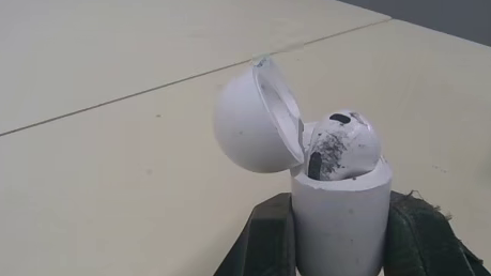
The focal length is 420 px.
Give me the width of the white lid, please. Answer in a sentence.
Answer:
That'd be about 17 mm.
